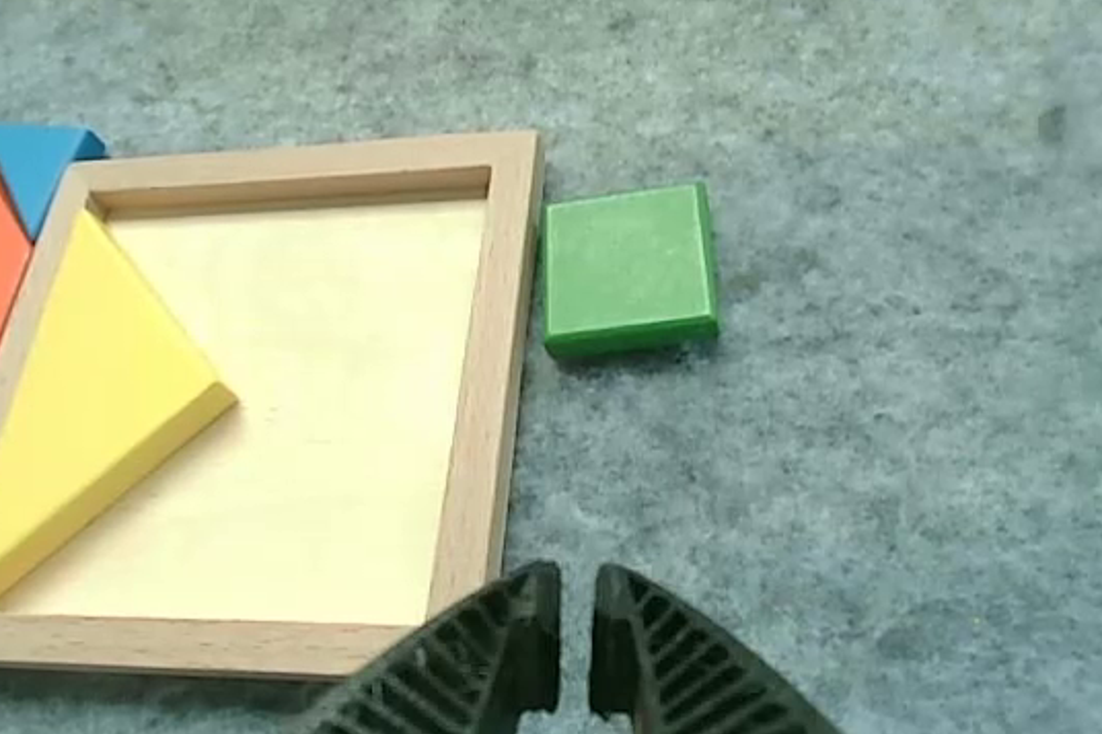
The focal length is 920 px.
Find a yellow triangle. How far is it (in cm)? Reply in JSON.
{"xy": [79, 401], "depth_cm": 19.5}
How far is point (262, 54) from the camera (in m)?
0.246
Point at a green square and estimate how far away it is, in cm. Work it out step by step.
Position in the image: (632, 268)
Opposite edges: (544, 284), (713, 262)
Apparent size = √((713 − 544)² + (284 − 262)²) = 170 px
Real size ≈ 3.4 cm
Distance from the camera = focal length × real size ÷ apparent size = 920 × 3.4 ÷ 170 = 18.4 cm
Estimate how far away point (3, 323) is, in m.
0.211
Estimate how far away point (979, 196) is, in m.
0.191
